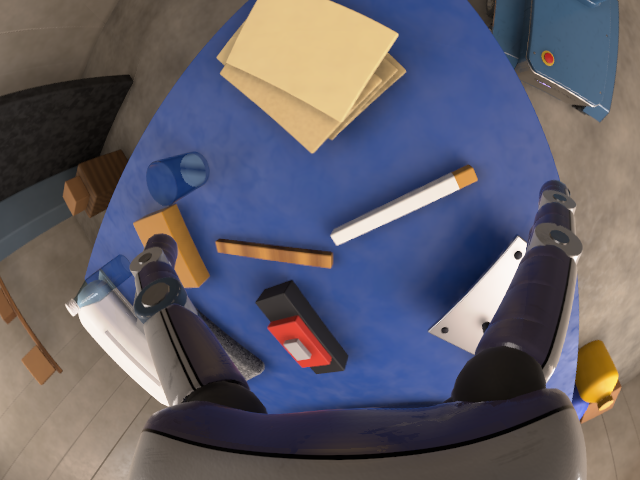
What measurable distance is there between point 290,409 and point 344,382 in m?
0.253

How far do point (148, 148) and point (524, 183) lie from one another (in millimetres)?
529

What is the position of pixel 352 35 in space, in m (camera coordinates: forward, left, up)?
(0.182, -0.028, 0.177)

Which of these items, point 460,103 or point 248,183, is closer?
point 460,103

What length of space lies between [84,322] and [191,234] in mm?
574

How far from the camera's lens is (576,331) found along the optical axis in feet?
0.941

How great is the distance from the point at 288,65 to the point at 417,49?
131 millimetres

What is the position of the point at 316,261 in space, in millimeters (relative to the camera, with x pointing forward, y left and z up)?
(346, 5, -28)

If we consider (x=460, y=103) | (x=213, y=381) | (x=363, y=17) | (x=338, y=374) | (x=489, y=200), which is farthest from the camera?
(x=338, y=374)

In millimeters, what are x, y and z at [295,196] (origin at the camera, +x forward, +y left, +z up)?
(324, 30, 54)

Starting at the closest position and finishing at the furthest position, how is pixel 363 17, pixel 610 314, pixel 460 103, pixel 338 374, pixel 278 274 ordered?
pixel 363 17 < pixel 460 103 < pixel 278 274 < pixel 338 374 < pixel 610 314

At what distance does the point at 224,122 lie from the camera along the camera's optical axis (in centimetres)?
30.1

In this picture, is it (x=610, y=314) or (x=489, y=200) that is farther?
(x=610, y=314)

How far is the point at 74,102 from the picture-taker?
0.814 metres

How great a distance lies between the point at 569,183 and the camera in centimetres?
76.7

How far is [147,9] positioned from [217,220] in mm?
1565

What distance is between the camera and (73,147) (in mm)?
1082

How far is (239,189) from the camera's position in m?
0.341

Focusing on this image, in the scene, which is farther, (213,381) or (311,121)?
(311,121)

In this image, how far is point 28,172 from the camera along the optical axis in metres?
0.831

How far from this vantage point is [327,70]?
0.203 metres

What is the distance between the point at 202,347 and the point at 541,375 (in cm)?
7.6

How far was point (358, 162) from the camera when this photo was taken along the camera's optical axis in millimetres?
283
